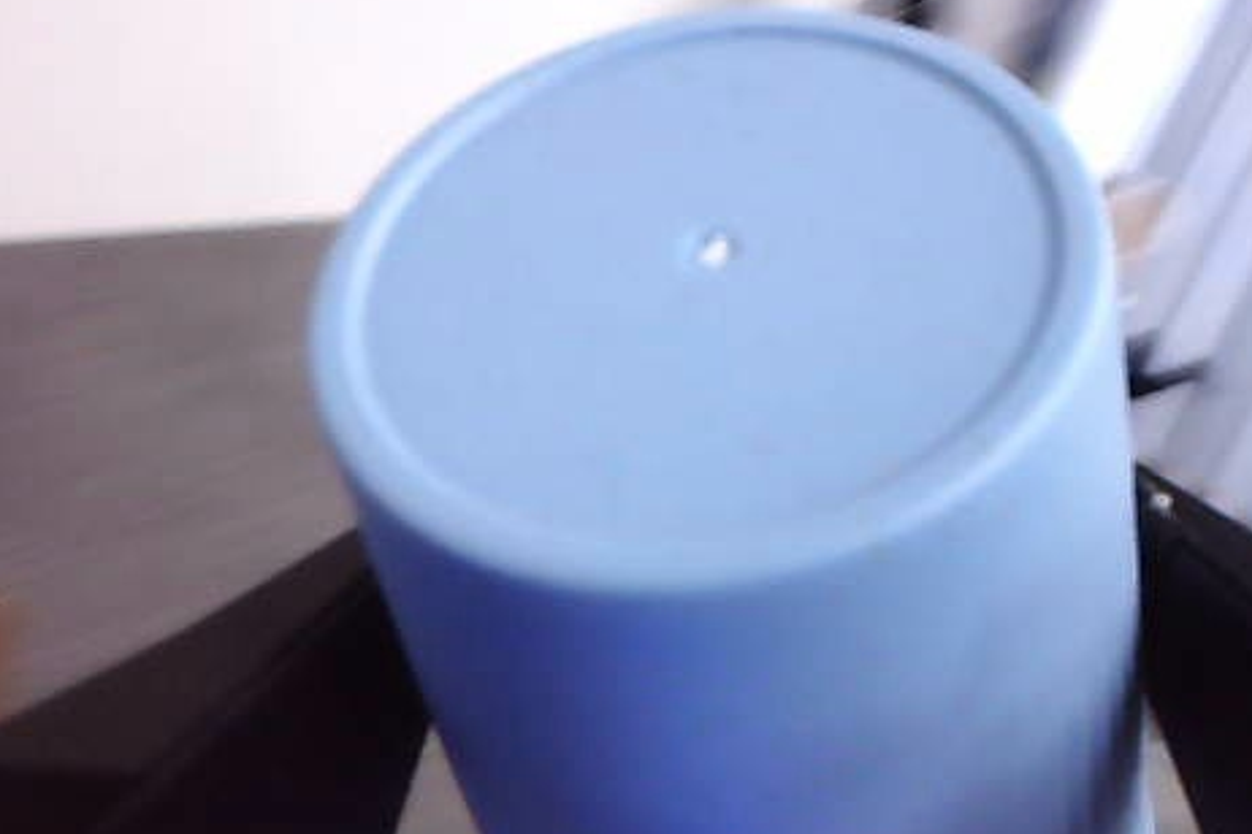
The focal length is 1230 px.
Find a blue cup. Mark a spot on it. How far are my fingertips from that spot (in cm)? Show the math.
Where the fingertips would meet: at (789, 509), depth: about 13.3 cm
Blue cup: at (730, 421), depth: about 7.7 cm
Ahead = object depth - fingertip depth = 7.7 - 13.3 = -5.6 cm
Right of the fingertips: about -0.4 cm
Down from the fingertips: about -1.7 cm
Total distance = sqrt(ahead^2 + right^2 + down^2) = sqrt((-5.6)^2 + (-0.4)^2 + (-1.7)^2) = 5.9 cm
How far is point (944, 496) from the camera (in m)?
0.073
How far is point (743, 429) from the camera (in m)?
0.076
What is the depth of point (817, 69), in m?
0.097
